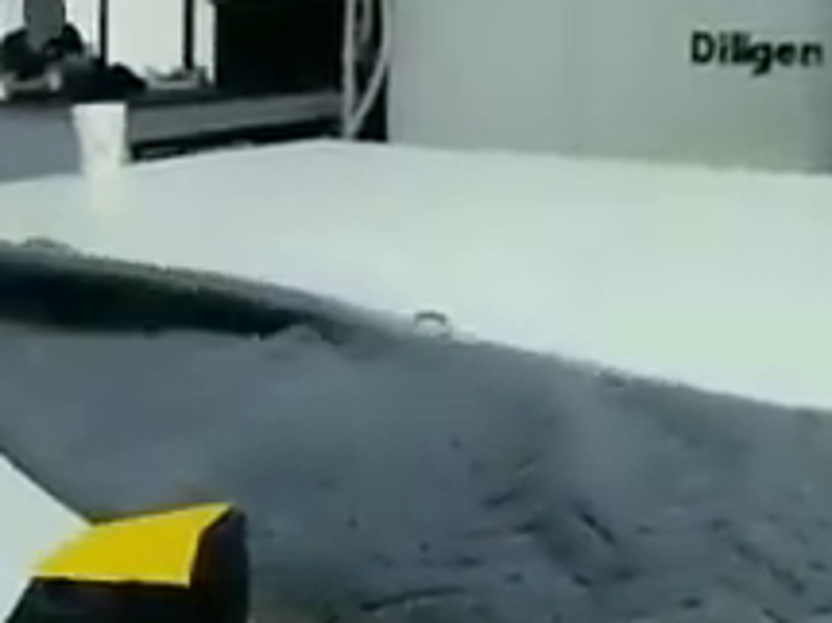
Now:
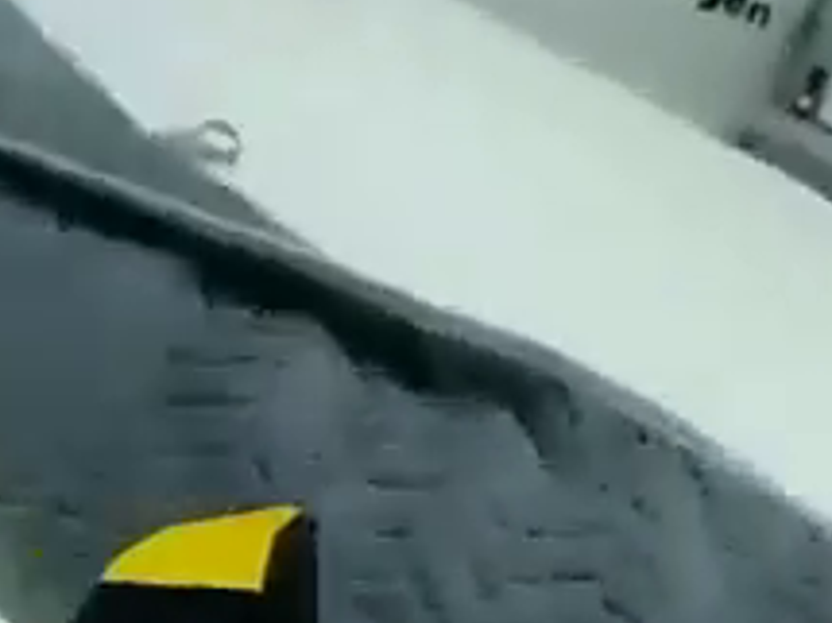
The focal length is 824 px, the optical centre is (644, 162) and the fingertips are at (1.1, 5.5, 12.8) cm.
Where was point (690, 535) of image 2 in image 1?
out of view
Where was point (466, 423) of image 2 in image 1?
[733, 443]
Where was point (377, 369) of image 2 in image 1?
[640, 426]
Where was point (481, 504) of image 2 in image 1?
[768, 487]
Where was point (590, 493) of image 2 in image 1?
out of view
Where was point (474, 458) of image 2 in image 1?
[748, 462]
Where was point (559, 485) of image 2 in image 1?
[822, 452]
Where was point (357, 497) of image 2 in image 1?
[672, 514]
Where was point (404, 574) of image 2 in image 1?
[732, 551]
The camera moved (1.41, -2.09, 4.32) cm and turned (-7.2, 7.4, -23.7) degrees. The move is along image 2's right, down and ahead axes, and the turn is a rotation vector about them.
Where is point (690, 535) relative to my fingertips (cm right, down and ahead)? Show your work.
Match in image 1: out of view, so can't triangulate
Estimated depth: about 20.8 cm
Right of the camera: about 1.3 cm
Down from the camera: about 10.2 cm
From the fingertips = (right, down, depth) - fingertips = (1.3, 10.2, 20.8) - (1.1, 5.5, 12.8) = (0.2, 4.7, 8.0) cm
Would closing now pinch that exact spot? no
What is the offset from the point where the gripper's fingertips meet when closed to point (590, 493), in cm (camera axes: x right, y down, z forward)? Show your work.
Match in image 1: out of view, so can't triangulate
Estimated depth: about 20.9 cm
Right of the camera: about -1.5 cm
Down from the camera: about 8.9 cm
From the fingertips = (right, down, depth) - fingertips = (-1.5, 8.9, 20.9) - (1.1, 5.5, 12.8) = (-2.6, 3.4, 8.1) cm
Would closing now pinch that exact spot? no
